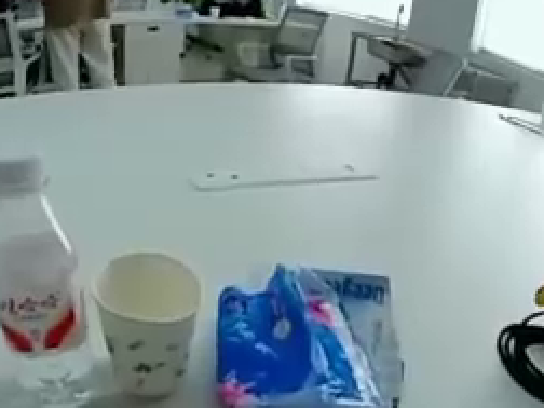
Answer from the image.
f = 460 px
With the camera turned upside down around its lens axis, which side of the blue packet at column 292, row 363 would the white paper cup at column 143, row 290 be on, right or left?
right
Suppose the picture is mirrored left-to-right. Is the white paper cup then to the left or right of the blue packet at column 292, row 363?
right
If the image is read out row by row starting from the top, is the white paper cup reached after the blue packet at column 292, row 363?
no
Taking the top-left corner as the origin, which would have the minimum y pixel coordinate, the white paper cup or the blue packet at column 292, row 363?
the white paper cup
